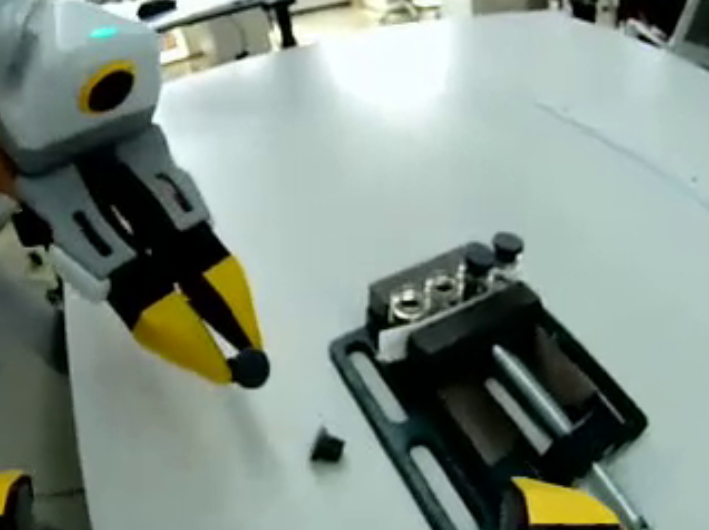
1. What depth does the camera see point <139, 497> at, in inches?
8.3
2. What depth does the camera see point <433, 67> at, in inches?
27.2
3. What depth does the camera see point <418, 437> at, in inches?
9.2
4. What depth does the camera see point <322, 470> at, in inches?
8.9
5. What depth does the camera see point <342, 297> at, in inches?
12.7
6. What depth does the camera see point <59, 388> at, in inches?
11.0
